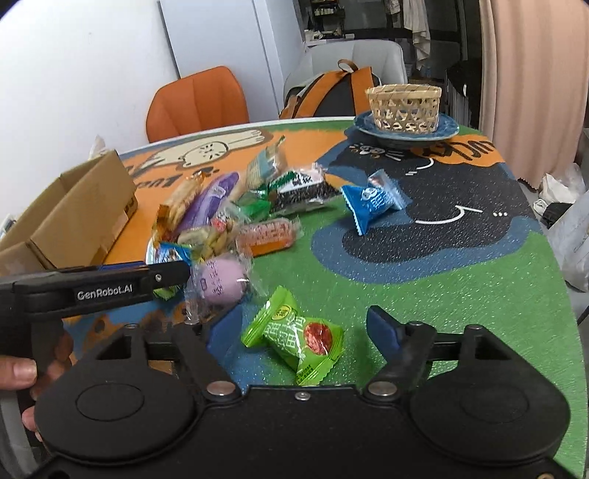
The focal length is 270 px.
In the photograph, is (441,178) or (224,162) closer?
(441,178)

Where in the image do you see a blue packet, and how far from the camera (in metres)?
(371, 203), 0.230 metres

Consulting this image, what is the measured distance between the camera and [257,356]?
168 mm

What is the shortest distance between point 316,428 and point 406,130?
0.374 m

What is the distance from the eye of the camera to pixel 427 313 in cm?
17.0

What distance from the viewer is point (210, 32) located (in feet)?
2.992

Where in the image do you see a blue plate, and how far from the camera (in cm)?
[452, 129], 32.6 cm

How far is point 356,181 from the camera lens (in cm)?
31.0

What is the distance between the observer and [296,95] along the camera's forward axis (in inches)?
32.84

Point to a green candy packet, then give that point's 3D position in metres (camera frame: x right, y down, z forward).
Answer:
(295, 343), at (-0.004, 0.050, 0.131)

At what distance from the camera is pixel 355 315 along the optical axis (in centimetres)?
18.1

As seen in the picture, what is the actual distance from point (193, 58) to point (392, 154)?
1184 millimetres

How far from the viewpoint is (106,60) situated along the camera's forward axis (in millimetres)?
714

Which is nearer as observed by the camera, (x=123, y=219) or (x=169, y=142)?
(x=123, y=219)

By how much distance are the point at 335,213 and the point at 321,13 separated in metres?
3.114

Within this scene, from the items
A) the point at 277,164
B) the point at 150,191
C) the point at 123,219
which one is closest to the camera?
the point at 277,164

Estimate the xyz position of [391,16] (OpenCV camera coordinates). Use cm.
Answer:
(95.9, -244.2, 210.3)

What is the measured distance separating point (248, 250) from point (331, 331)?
0.115 metres

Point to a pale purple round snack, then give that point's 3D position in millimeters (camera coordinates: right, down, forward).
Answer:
[221,282], at (-59, 29, 194)

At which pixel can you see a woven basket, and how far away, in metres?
(404, 107), 0.310 metres

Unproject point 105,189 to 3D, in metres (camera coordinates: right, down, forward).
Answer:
(-0.256, -0.069, 0.285)

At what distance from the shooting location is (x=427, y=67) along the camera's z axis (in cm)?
209.0
